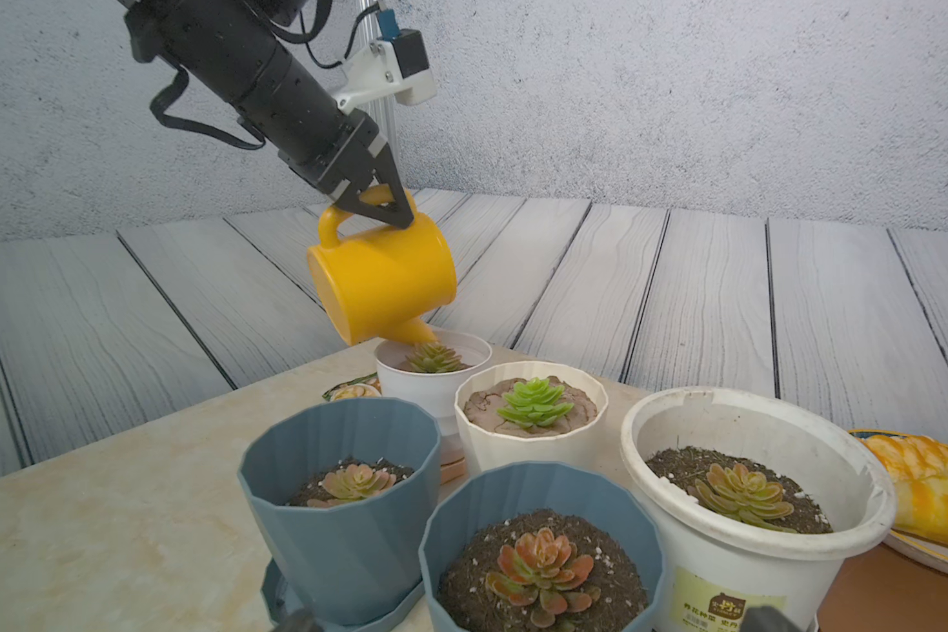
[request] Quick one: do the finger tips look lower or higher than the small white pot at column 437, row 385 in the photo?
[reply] lower
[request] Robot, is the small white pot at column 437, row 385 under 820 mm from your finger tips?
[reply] yes
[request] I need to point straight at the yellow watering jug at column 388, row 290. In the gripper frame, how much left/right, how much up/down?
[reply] 141 mm left, then 34 mm down
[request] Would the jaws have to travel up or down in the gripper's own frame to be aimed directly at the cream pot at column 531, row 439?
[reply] down
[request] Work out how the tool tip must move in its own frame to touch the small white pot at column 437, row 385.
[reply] 103 mm left, then 123 mm down, then 322 mm forward
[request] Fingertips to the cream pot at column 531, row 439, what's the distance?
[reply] approx. 230 mm
